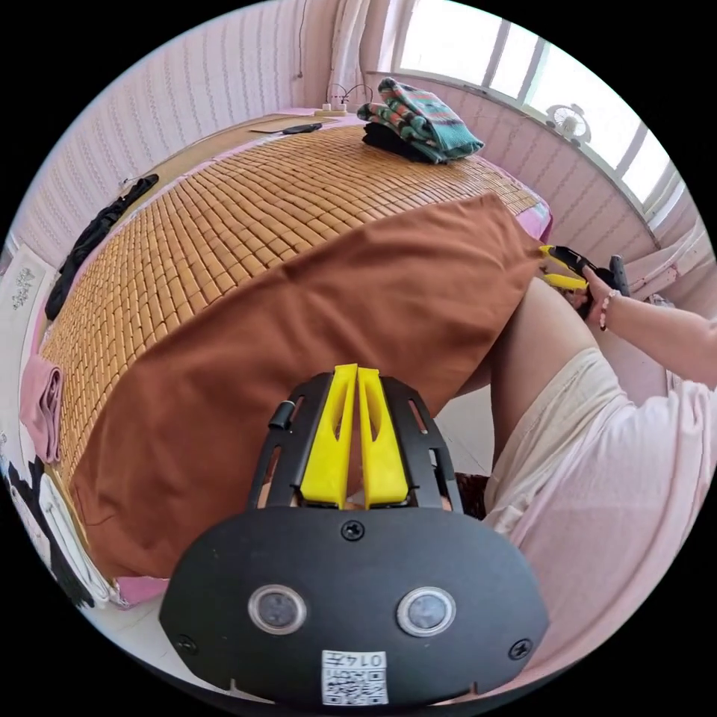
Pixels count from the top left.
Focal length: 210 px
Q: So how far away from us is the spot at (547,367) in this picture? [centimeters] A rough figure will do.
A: I'd estimate 17 centimeters.
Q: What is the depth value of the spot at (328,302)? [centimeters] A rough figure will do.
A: Around 20 centimeters.
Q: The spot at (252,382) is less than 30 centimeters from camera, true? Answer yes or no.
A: Yes.
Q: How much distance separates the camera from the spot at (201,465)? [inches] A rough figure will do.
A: I'd estimate 5 inches.
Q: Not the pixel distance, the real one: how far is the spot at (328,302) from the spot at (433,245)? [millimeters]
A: About 157 millimeters.
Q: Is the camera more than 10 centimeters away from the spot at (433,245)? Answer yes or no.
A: Yes.
